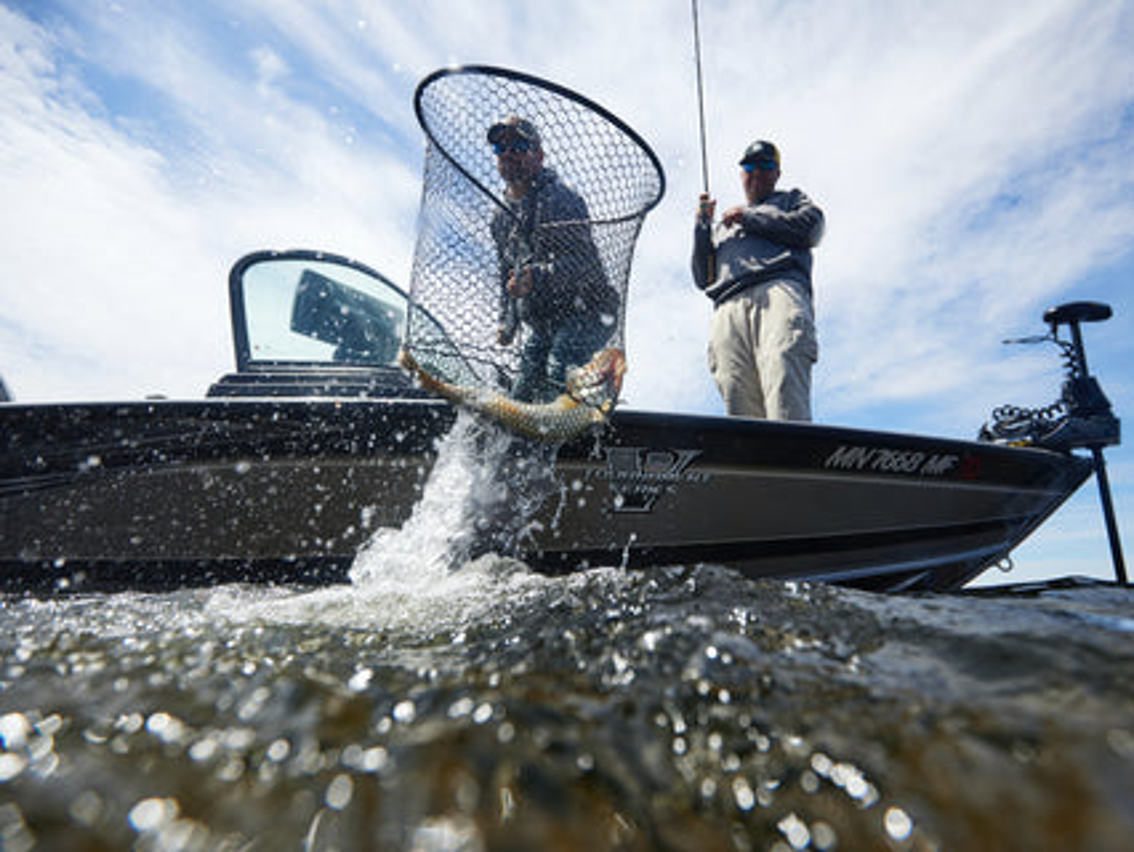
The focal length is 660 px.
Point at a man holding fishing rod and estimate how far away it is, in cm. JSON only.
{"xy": [759, 291], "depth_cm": 352.8}
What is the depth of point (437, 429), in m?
2.551
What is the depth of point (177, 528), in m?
2.465
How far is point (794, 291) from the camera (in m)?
3.404
